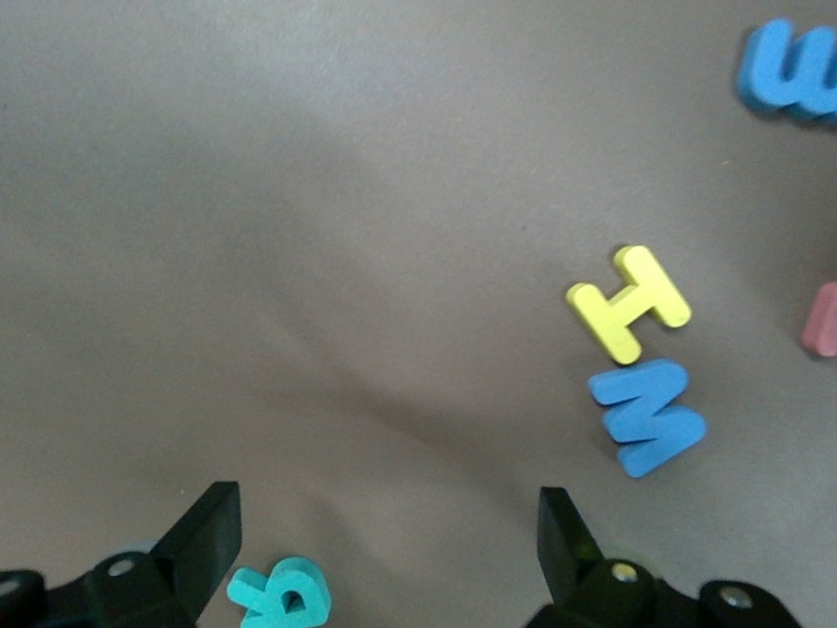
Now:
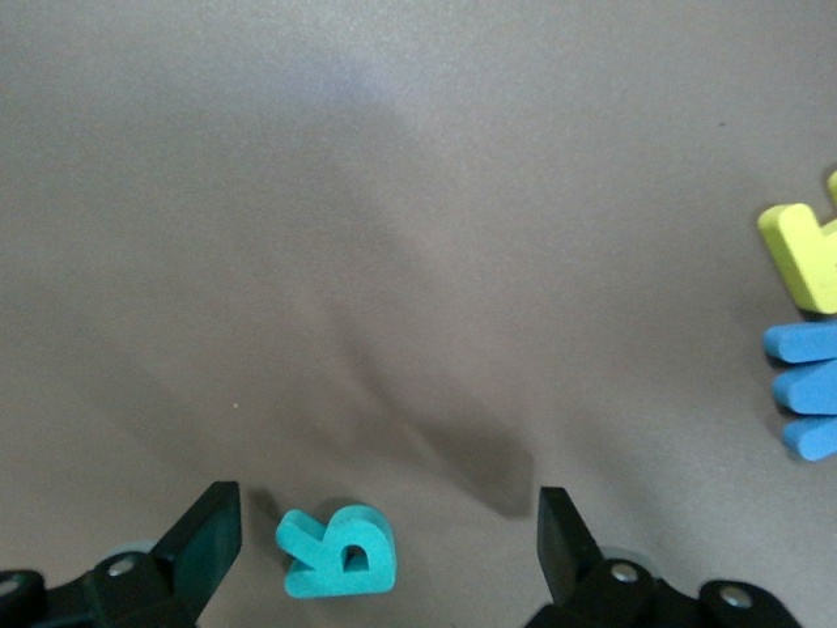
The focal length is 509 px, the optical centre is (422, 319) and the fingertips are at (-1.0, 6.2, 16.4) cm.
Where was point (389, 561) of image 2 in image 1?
[321, 602]
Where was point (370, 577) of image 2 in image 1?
[308, 615]
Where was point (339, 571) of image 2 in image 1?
[282, 613]
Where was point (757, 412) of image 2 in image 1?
[593, 444]
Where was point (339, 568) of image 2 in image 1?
[282, 611]
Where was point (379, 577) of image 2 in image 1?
[315, 615]
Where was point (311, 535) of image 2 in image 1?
[256, 587]
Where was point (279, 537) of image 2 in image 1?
[229, 592]
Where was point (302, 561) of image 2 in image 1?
[251, 609]
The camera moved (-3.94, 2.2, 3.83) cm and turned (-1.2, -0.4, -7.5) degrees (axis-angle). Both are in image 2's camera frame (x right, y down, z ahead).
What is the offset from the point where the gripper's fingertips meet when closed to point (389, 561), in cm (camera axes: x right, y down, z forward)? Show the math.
Match in image 1: (321, 602)
Lens distortion: small
Without the rotation = (321, 602) rotated by (1.2, 0.4, 7.5) degrees = (291, 573)
Shift in x = 291 - 389 = -98 px
Pixels from centre = 291 - 422 = -131 px
Depth = (focal length * move right - pixels from centre * move ahead) / shift = (509 * (-3.94) - (-131) * 3.83) / (-98) = (-2005.46 - (-501.73)) / (-98) = -1503.73 / (-98) = 15.3 cm
Right of the camera = (x - centre x) * depth / focal length = (389 - 422) * 15.3 / 509 = -1.0 cm
Down from the camera = (y - centre y) * depth / focal length = (561 - 319) * 15.3 / 509 = 7.3 cm
Offset = (right, down, depth) - fingertips = (-1.0, 7.3, 15.3) - (-1.0, 6.2, 16.4) = (0.0, 1.1, -1.1) cm
If I closed now, would that point be between the fingertips? maybe
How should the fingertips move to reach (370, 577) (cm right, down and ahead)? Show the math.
Match in image 1: (308, 615)
Lens distortion: small
Without the rotation = (308, 615) rotated by (1.2, 0.4, 7.5) degrees = (277, 584)
Shift in x = 277 - 370 = -93 px
Pixels from centre = 277 - 422 = -145 px
Depth = (focal length * move right - pixels from centre * move ahead) / shift = (509 * (-3.94) - (-145) * 3.83) / (-93) = (-2005.46 - (-555.35)) / (-93) = -1450.11 / (-93) = 15.6 cm
Right of the camera = (x - centre x) * depth / focal length = (370 - 422) * 15.6 / 509 = -1.6 cm
Down from the camera = (y - centre y) * depth / focal length = (577 - 319) * 15.6 / 509 = 7.9 cm
Offset = (right, down, depth) - fingertips = (-1.6, 7.9, 15.6) - (-1.0, 6.2, 16.4) = (-0.6, 1.7, -0.8) cm
If I closed now, would that point be between the fingertips? maybe
